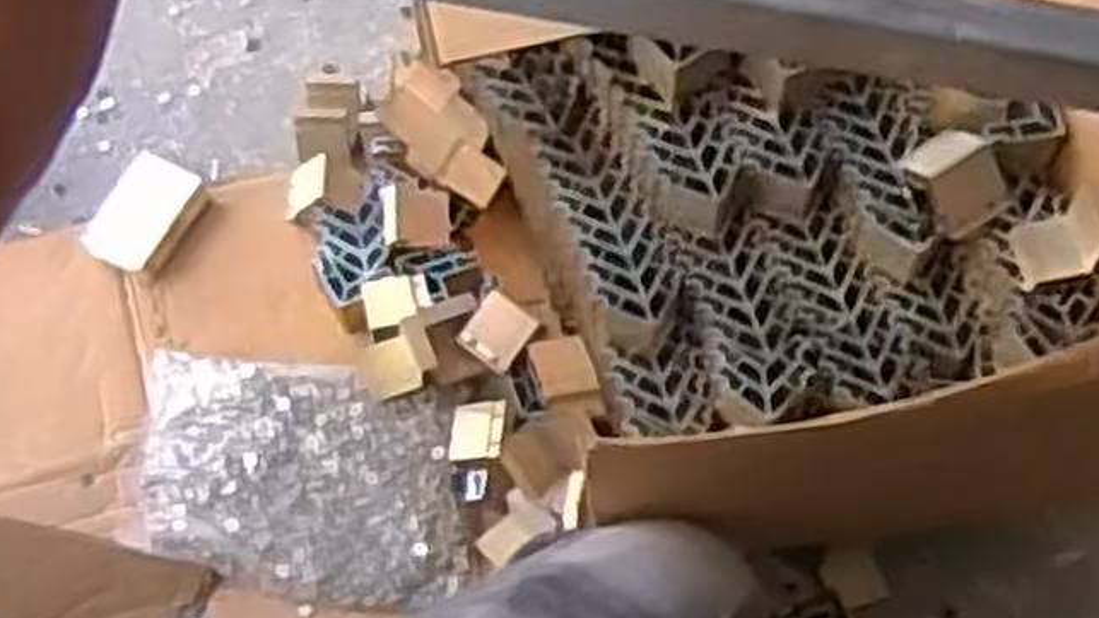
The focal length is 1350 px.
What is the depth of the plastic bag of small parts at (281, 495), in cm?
96.6
